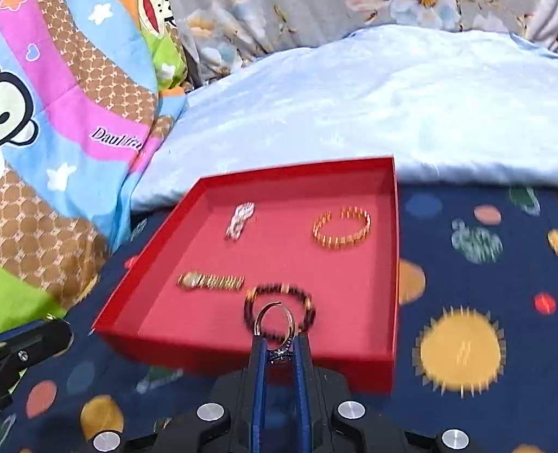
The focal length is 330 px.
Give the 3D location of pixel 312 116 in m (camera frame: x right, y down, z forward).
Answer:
(0.055, -0.180, 0.530)

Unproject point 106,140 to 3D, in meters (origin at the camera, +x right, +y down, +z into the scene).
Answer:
(-0.323, -0.169, 0.563)

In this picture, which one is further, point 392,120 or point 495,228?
point 392,120

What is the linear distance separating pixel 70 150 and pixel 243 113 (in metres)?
0.334

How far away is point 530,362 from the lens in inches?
6.75

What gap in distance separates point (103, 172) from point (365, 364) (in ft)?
1.662

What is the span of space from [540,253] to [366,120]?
30.9cm

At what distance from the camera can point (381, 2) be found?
2.793 feet

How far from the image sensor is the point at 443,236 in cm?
29.3

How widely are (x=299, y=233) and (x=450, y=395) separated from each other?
22.1cm

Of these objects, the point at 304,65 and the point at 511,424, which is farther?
the point at 304,65

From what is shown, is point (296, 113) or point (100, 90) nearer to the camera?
point (296, 113)

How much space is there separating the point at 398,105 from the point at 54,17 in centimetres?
73.3

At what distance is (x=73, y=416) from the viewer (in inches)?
8.97

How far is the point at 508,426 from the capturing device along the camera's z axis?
0.144 m

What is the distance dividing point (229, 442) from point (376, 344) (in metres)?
0.181

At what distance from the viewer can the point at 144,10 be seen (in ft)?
2.570

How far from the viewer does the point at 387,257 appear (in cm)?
29.1

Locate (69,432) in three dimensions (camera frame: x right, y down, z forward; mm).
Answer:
(-189, 176, 214)

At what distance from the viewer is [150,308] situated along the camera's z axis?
31.7cm

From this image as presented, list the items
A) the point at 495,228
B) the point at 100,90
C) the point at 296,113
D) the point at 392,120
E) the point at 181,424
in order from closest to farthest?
the point at 181,424 < the point at 495,228 < the point at 392,120 < the point at 296,113 < the point at 100,90

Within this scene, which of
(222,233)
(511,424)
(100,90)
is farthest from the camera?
(100,90)

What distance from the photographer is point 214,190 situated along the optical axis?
0.424 m
